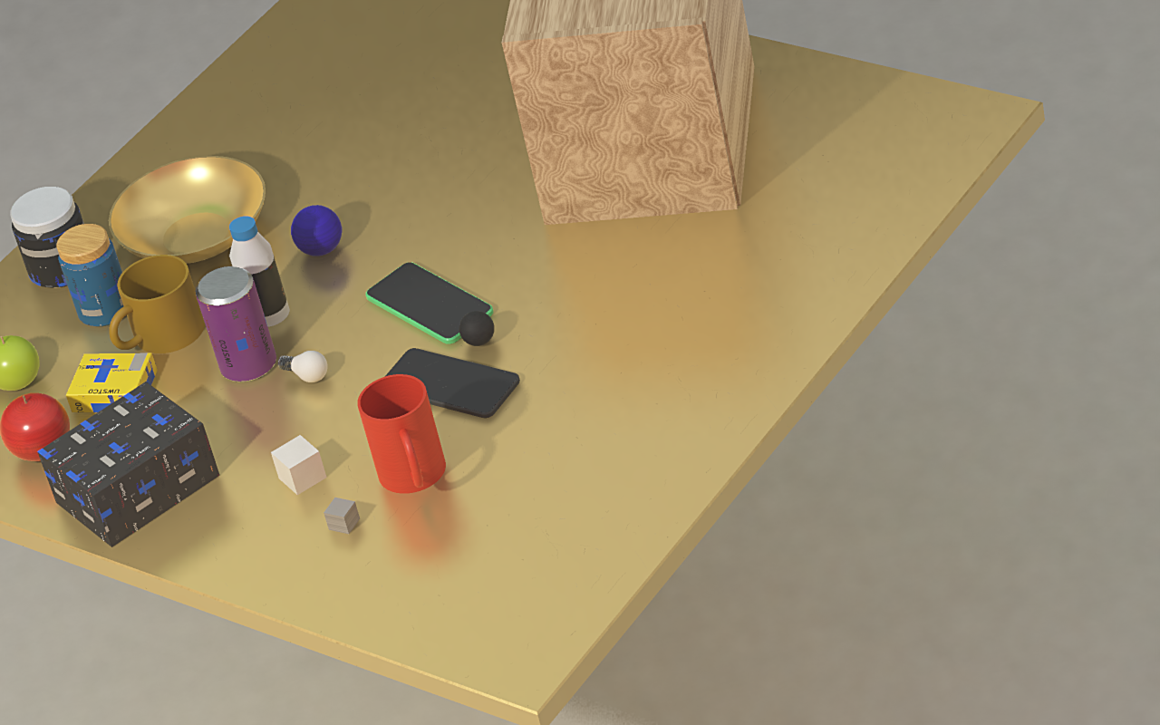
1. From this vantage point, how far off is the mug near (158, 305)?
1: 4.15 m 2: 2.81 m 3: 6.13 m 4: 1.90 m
1: 4.15 m
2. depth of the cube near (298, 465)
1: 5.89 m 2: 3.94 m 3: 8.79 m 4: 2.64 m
2: 3.94 m
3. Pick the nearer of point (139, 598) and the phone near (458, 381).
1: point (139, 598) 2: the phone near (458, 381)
2: the phone near (458, 381)
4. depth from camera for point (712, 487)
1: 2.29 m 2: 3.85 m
2: 3.85 m
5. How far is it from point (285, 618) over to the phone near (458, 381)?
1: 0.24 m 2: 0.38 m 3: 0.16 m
2: 0.38 m
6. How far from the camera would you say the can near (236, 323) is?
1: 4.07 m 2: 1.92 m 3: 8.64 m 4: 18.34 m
1: 4.07 m
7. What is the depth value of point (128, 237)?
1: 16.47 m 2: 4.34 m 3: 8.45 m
2: 4.34 m
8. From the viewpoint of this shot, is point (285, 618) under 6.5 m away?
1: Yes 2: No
1: Yes
